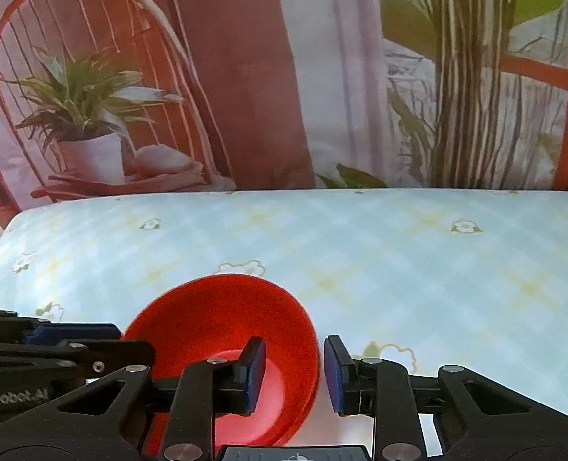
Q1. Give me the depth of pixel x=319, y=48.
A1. Roughly 336 mm.

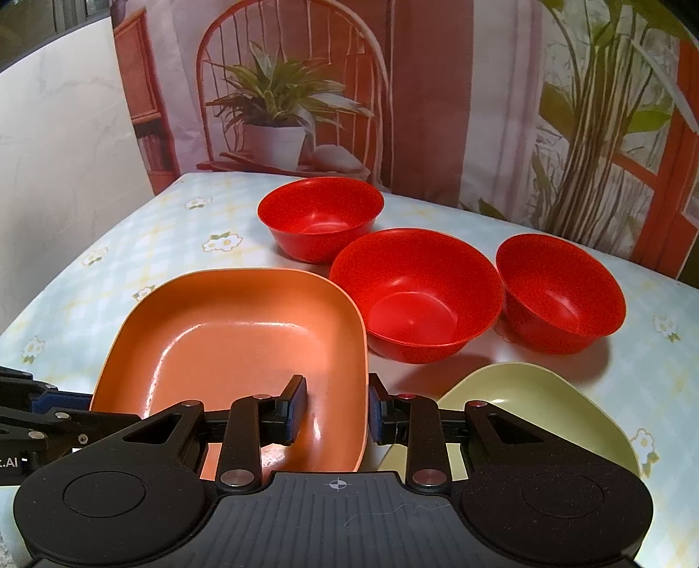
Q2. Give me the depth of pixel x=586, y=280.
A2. Roughly 225 mm.

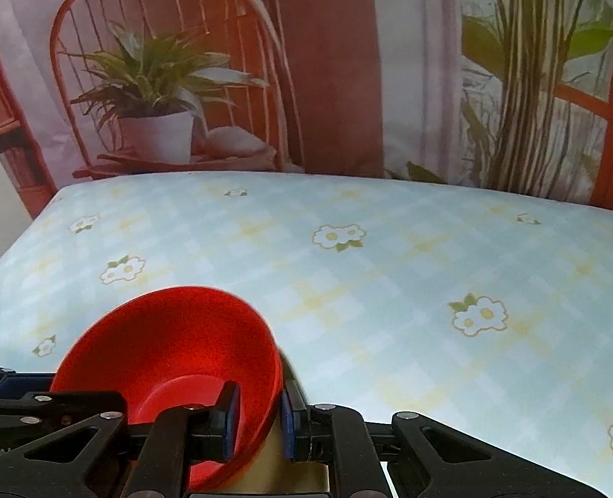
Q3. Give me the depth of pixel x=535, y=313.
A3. Roughly 251 mm.

